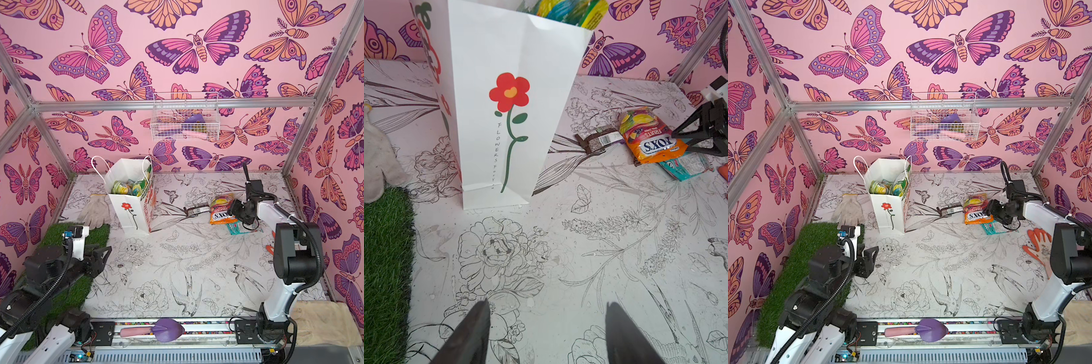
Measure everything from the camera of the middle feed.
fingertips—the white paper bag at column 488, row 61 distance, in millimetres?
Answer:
185 mm
